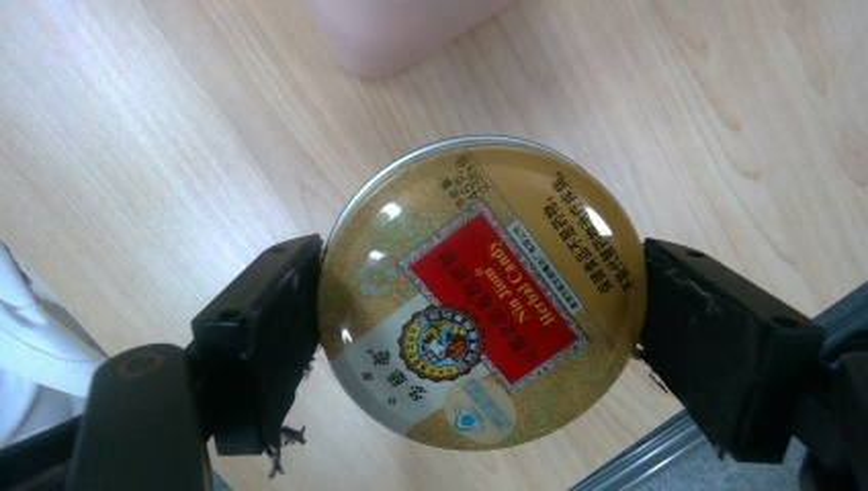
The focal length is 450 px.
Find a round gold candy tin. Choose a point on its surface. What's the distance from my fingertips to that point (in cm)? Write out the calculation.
Where the fingertips would meet: pixel (468, 271), depth ≈ 11.2 cm
Round gold candy tin: pixel (484, 287), depth ≈ 8.6 cm
Forward = object depth - fingertip depth = 8.6 - 11.2 = -2.6 cm
Right of the fingertips ≈ 0.1 cm
Down from the fingertips ≈ 0.2 cm
Distance = sqrt(forward^2 + right^2 + down^2) = sqrt((-2.6)^2 + 0.1^2 + 0.2^2) = 2.6 cm
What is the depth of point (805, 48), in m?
0.26
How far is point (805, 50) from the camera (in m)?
0.26
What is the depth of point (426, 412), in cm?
9.2
